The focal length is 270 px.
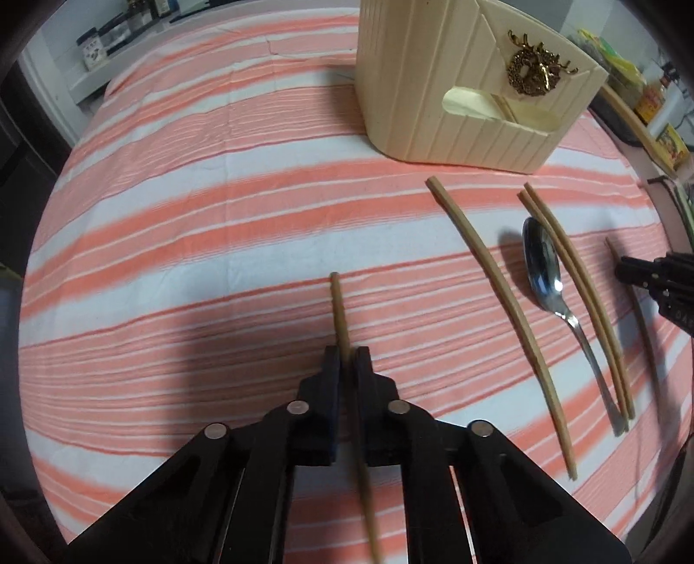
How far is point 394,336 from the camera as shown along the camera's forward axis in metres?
0.128

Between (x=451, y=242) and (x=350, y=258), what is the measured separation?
6.0 centimetres

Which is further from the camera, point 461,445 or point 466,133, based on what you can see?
point 466,133

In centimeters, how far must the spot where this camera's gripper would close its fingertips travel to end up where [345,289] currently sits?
3.4

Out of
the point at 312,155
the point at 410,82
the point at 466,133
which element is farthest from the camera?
the point at 312,155

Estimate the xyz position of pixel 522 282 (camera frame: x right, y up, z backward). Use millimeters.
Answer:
(110, 3, -140)

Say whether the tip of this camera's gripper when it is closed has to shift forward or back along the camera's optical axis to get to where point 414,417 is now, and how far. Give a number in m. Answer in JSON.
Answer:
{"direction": "back", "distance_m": 0.057}

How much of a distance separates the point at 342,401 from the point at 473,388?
0.067 metres

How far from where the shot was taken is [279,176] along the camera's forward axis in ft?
0.508

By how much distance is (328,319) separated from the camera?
12.9 cm

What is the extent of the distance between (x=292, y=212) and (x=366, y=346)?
8.5 centimetres

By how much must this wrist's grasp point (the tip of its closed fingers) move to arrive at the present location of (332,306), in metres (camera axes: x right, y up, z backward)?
(-0.005, 0.025, 0.000)

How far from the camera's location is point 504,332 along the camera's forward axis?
0.129m

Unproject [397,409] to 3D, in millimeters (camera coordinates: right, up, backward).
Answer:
(17, -39, -77)

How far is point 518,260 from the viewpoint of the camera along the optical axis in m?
0.144

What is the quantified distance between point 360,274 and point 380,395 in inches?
2.57

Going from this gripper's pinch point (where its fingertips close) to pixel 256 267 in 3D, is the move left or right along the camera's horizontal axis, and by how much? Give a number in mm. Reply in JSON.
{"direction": "left", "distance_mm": 46}

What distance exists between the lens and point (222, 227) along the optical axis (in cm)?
14.2

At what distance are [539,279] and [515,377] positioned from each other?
5.8cm

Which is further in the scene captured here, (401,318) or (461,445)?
(401,318)

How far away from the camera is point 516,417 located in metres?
0.114

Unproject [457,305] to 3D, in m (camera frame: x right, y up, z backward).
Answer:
(0.060, -0.010, -0.134)

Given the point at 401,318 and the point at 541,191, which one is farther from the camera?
the point at 541,191

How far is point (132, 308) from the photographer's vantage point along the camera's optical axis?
0.409 ft

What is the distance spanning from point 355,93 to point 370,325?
19.8 centimetres

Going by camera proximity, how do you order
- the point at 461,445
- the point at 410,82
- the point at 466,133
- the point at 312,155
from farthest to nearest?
the point at 312,155
the point at 466,133
the point at 410,82
the point at 461,445

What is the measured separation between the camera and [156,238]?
139mm
